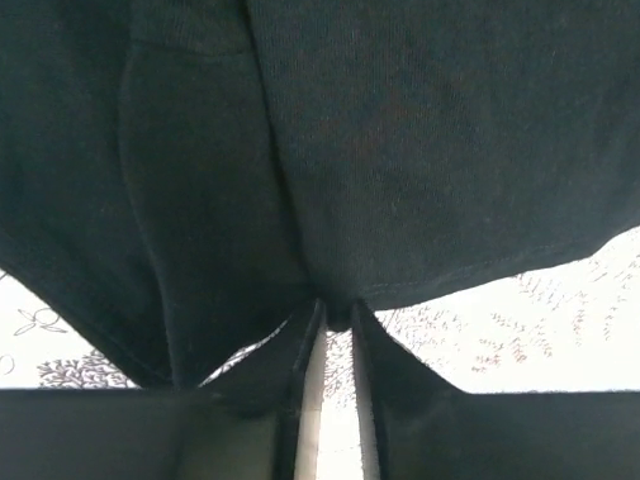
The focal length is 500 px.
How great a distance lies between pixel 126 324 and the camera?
0.129m

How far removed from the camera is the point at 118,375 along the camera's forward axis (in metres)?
0.148

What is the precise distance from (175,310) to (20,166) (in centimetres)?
4.6

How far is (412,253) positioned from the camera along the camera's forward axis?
140mm

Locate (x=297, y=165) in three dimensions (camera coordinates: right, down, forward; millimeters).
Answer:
(-6, -18, 123)

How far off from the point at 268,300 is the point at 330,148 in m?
0.045

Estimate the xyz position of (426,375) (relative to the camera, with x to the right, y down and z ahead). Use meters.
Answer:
(0.019, 0.024, 0.085)

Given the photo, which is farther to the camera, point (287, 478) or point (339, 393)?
point (339, 393)

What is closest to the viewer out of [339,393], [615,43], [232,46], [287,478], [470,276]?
[287,478]

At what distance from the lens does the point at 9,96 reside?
99 mm

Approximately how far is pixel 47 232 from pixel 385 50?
0.089 metres

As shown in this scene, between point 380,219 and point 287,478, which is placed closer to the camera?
point 287,478

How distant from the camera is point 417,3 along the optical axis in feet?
0.371

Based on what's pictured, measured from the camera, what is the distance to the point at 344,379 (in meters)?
0.172

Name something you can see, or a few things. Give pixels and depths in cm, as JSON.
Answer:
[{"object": "black hem", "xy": [337, 308], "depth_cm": 14.6}]

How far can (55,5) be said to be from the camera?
92mm

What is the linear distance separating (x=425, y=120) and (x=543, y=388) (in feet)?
0.457

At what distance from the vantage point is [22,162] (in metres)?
0.106
